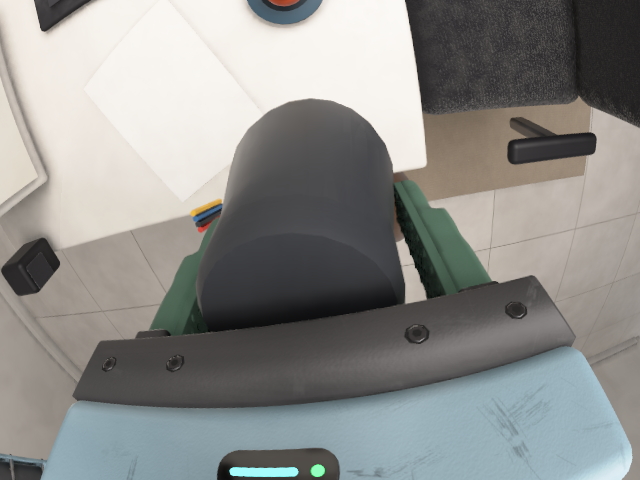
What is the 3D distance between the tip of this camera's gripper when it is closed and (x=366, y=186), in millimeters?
57

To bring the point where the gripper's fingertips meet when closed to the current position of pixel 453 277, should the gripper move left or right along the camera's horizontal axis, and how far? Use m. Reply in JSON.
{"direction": "right", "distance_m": 0.039}

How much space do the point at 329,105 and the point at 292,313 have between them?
0.331 feet

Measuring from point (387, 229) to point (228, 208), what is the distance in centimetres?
4.4

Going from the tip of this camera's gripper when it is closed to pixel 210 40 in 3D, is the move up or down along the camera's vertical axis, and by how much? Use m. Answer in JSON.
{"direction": "up", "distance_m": 0.289}

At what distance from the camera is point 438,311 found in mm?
61

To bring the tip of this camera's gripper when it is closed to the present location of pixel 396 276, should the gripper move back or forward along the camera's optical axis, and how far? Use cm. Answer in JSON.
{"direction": "back", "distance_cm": 7.5}

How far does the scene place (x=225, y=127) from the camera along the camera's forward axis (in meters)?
0.492

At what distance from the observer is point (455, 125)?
1229 mm

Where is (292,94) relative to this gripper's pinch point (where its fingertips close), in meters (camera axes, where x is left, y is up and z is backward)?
(0.039, 0.211, -0.317)

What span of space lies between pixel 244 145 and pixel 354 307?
87mm

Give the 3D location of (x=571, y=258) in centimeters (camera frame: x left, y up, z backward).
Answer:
(-156.0, -11.5, -164.0)

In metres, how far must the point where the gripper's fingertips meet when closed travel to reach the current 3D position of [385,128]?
0.400

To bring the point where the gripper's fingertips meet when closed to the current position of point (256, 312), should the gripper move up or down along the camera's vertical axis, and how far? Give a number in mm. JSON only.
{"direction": "down", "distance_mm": 29}

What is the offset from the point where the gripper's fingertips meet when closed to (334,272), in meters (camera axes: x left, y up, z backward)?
(-0.006, -0.018, 0.079)

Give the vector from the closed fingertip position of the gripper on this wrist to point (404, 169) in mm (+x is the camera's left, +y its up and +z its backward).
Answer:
(-146, 109, -387)

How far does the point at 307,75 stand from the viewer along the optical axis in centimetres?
45.3

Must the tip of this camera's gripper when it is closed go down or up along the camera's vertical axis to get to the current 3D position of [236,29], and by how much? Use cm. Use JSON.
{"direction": "up", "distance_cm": 30.0}

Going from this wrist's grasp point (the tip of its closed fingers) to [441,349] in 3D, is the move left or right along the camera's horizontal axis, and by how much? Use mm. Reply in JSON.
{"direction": "right", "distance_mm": 24}

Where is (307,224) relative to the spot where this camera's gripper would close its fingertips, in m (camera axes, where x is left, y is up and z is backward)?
(0.000, -0.007, 0.083)
